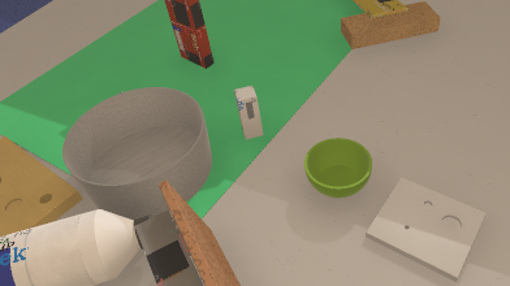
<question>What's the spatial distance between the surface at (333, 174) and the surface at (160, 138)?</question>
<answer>8.6 in</answer>
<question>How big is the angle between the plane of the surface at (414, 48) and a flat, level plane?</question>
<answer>0 degrees</answer>
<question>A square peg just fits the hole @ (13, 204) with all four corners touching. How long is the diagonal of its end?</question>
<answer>0.7 in</answer>
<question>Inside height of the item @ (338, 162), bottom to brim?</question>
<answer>1.1 in</answer>
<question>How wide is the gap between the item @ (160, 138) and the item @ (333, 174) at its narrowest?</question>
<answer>4.2 in</answer>
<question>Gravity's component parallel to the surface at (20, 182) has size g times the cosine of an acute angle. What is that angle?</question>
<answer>90 degrees</answer>
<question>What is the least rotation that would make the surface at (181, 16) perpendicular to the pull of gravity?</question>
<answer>90 degrees</answer>
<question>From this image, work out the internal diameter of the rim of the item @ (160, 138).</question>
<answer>5.6 in</answer>
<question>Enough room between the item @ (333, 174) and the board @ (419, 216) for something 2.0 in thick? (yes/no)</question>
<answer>No</answer>
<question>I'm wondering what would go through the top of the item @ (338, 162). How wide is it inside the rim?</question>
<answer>2.5 in</answer>
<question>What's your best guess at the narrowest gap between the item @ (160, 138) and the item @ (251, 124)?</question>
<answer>1.5 in</answer>
